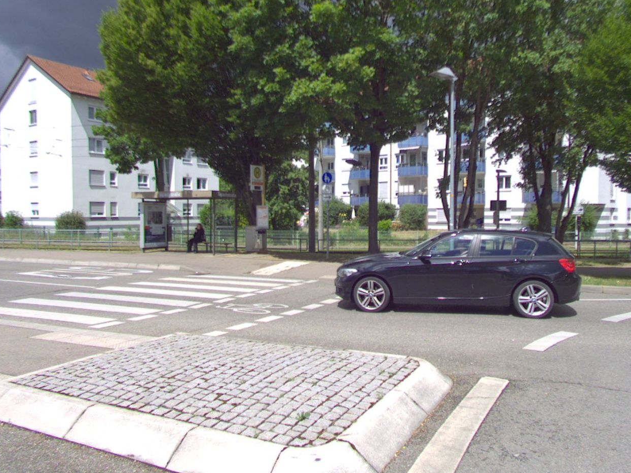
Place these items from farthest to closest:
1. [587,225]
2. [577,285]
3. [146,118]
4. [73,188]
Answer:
[73,188], [587,225], [146,118], [577,285]

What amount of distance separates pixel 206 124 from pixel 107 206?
96.5 ft

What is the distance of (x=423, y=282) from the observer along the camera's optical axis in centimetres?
850

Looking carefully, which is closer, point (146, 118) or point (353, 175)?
point (146, 118)

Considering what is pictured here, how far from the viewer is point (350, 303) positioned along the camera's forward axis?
9.65m

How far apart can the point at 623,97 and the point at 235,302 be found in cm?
993

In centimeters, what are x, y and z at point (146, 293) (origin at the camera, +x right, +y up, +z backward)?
(-372, -121, -1129)

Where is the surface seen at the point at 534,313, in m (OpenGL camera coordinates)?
(3.68, -1.26, -8.39)

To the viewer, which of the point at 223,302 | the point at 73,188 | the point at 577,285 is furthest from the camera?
the point at 73,188

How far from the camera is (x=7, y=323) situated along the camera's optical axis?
781 centimetres

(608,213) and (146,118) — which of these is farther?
(608,213)

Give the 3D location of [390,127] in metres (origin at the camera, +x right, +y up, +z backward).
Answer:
(2.93, 4.18, -19.71)

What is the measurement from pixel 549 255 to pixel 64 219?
38688 mm

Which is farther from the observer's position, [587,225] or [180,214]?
[180,214]

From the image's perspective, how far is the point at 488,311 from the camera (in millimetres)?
8580

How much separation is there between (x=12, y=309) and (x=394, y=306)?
6864 millimetres

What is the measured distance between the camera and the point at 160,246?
22.3 metres

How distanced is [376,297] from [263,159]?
12.1 metres

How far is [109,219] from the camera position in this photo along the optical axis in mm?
45978

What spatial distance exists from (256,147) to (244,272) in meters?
6.97

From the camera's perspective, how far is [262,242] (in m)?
19.6

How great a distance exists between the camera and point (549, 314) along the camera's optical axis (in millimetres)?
8264

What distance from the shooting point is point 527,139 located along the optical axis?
18445mm
